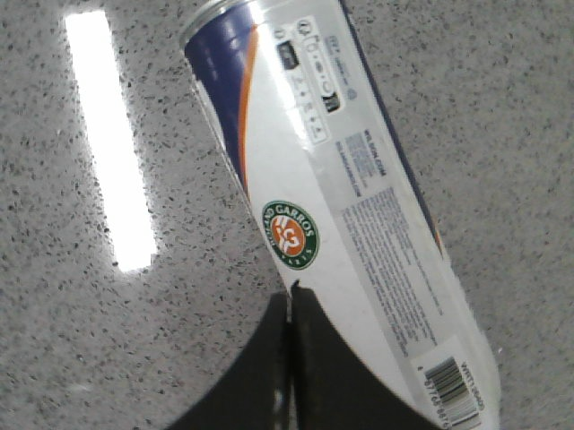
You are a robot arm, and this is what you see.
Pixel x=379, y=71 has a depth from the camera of 25 cm.
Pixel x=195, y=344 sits 24 cm from the camera.
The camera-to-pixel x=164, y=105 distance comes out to 23 cm.
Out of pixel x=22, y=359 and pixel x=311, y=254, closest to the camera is pixel x=311, y=254.
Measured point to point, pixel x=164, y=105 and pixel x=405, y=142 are 14 cm apart.
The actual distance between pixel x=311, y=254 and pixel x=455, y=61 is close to 18 cm.
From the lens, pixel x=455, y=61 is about 26 cm away.
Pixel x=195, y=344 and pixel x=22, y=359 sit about 9 cm from each other.
